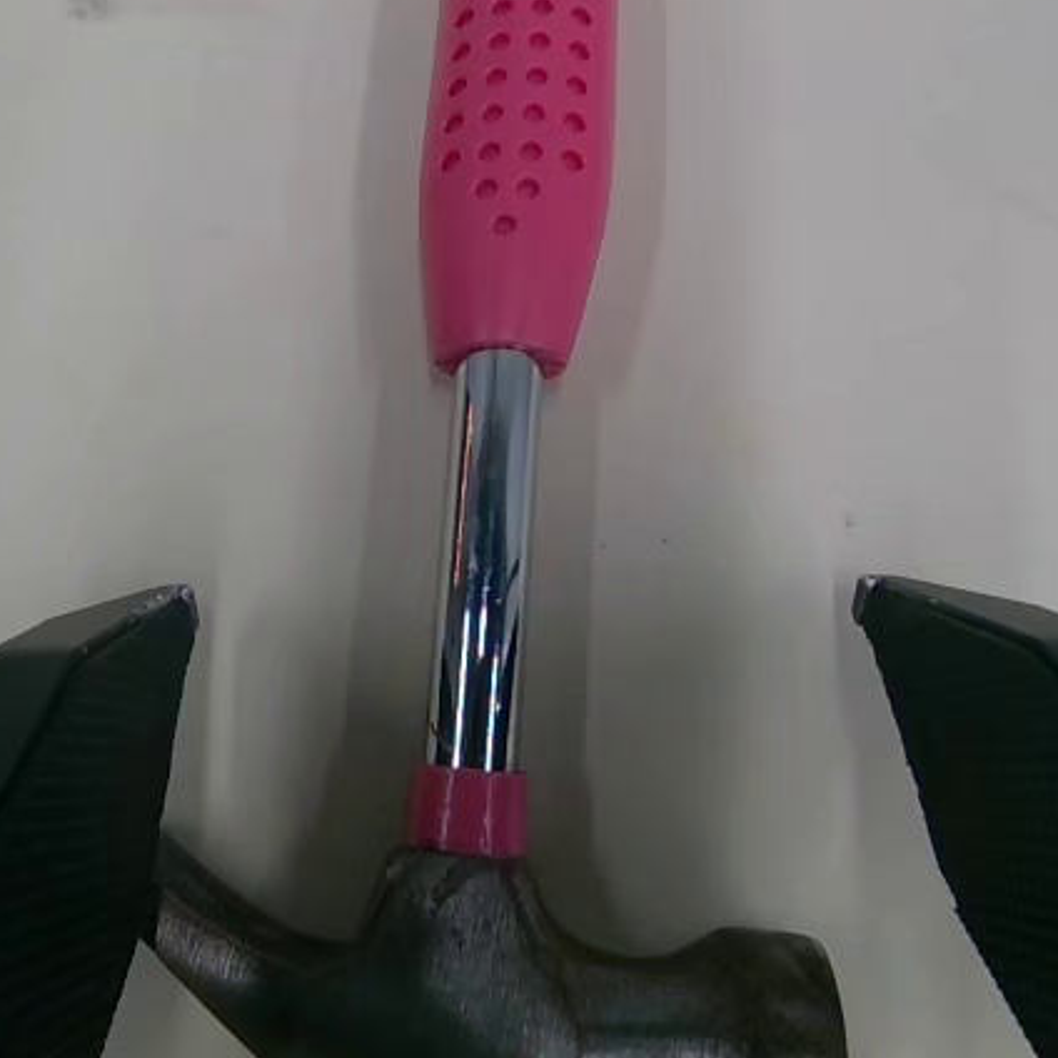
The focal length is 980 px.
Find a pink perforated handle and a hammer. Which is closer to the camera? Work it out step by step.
Pink perforated handle: at (522, 81), depth ≈ 10.8 cm
Hammer: at (462, 1006), depth ≈ 8.1 cm
Depths: 8.1 < 10.8
Closer: hammer
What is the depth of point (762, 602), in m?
0.104
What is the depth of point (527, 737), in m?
0.103
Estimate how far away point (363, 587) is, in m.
0.108
